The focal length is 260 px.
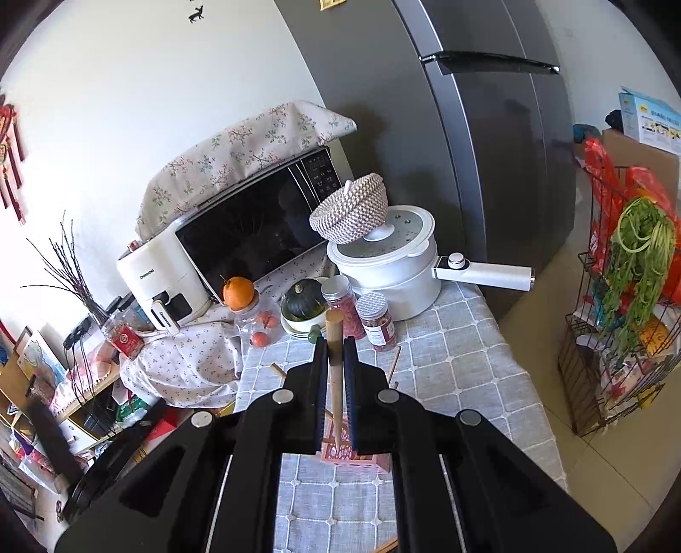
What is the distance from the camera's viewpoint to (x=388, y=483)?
12.10 inches

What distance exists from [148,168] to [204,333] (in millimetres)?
621

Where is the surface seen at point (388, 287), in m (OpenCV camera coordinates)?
(0.101, 0.012, 0.492)

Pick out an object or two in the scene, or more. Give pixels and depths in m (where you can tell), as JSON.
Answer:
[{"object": "jar", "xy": [340, 306]}, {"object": "wire rack", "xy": [586, 261]}, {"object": "wooden chopstick", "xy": [334, 362], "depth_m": 0.123}, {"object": "bowl", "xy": [302, 293], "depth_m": 0.605}, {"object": "white pot", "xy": [383, 264], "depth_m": 0.455}, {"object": "pink holder", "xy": [353, 457]}]

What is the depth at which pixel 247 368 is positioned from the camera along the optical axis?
2.031 feet

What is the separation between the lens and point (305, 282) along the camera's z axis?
2.041ft

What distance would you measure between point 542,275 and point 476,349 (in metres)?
0.72

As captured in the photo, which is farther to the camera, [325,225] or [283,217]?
[283,217]

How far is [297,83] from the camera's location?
0.77 meters

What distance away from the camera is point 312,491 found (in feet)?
1.08

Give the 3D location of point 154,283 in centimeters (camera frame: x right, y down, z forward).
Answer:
(-52.0, 0.6, 62.4)

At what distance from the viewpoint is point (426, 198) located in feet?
2.21

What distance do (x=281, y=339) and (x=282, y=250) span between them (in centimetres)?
23.9

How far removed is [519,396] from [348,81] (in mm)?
883

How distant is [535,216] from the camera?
63.0 centimetres

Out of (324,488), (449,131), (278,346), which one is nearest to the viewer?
(324,488)

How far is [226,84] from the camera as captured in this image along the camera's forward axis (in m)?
0.68

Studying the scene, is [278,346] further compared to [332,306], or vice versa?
[278,346]
